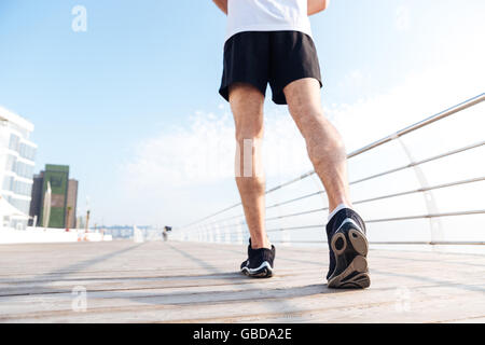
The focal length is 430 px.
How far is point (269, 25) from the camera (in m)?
1.912
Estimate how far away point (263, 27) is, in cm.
191.5
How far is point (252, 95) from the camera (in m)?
1.930
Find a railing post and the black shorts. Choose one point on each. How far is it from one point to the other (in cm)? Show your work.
Railing post: at (427, 197), depth: about 363.1 cm
Black shorts: at (268, 60), depth: about 192.9 cm
Offset across the image: about 159.6 cm
Depth offset = 363.1 - 192.9 = 170.2 cm
Distance = sqrt(offset across the image^2 + depth offset^2) = sqrt(159.6^2 + 170.2^2) = 233.3 cm
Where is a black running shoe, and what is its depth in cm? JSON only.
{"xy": [347, 251], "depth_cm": 151.6}
